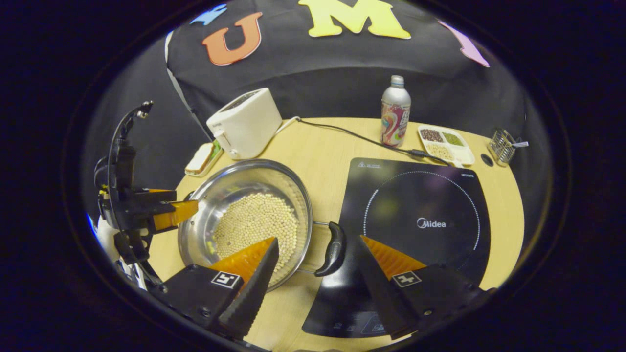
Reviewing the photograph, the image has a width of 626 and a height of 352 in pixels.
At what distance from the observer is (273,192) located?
0.911 feet

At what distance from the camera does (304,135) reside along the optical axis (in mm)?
442

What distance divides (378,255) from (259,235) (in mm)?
200

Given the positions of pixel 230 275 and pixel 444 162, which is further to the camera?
pixel 444 162

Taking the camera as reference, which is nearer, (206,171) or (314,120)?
(206,171)

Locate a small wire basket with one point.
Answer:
[501, 145]

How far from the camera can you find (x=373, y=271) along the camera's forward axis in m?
0.083

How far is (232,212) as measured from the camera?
273 millimetres

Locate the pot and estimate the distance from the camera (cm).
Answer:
[234,181], 28.2 cm

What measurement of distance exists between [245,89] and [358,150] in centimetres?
55.3

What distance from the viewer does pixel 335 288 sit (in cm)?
14.7

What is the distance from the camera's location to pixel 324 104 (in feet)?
1.766

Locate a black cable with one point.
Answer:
(352,134)

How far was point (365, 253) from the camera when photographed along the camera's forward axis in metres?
0.110

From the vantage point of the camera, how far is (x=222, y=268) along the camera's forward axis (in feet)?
0.259

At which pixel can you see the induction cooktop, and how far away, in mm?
[420,195], 199 mm

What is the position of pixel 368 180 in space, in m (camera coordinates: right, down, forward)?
(0.089, 0.001, 0.244)

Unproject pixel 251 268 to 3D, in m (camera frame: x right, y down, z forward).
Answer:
(-0.043, 0.070, 0.087)

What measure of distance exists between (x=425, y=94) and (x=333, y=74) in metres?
0.340

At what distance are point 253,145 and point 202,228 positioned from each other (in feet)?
0.842

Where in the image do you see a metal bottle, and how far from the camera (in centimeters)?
(394, 117), 27.7 centimeters

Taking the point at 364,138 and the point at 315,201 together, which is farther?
the point at 364,138
